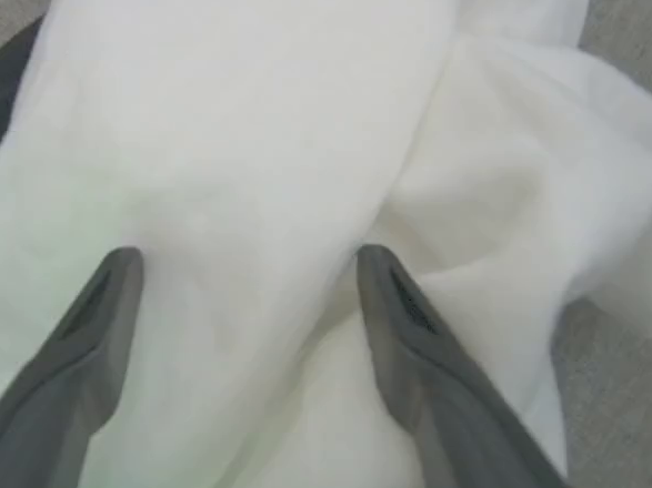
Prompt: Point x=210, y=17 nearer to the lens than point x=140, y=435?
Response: Nope.

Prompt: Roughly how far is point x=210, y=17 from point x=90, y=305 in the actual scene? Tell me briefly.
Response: roughly 0.077 metres

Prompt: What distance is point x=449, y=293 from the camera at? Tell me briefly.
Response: Roughly 0.109 metres from the viewpoint.

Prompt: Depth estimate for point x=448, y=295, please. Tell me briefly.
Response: Somewhere near 0.109 metres.

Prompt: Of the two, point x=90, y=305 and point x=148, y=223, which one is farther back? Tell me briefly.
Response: It would be point x=148, y=223.

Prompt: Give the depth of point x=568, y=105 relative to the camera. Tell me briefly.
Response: 0.119 metres.

